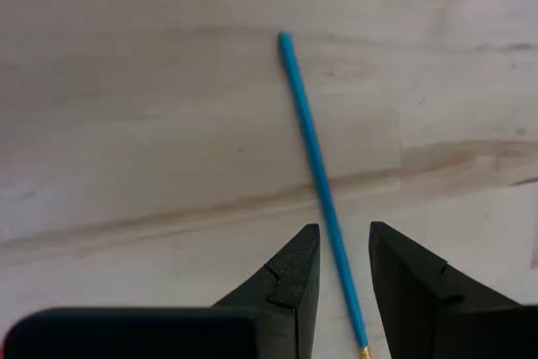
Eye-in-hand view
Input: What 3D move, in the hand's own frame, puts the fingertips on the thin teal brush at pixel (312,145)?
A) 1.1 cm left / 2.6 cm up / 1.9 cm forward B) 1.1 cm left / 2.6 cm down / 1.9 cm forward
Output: A
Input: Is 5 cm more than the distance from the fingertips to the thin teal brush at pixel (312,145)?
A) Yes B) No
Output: A
